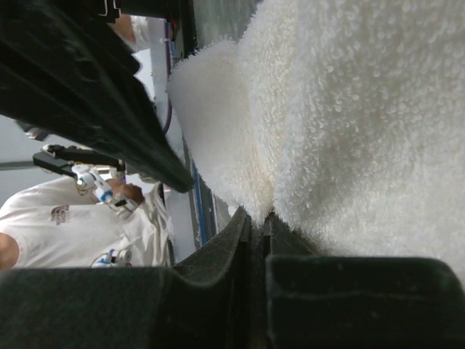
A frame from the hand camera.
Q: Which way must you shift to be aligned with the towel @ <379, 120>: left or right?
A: right
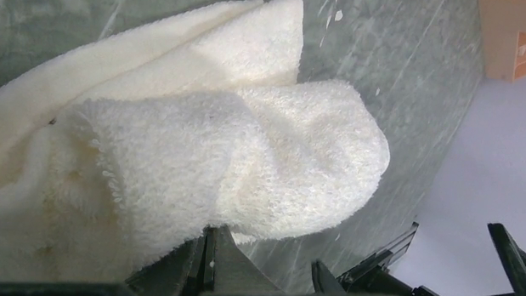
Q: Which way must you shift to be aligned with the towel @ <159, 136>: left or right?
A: left
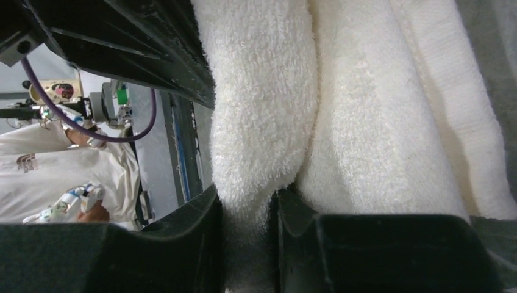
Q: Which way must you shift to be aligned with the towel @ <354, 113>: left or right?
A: right
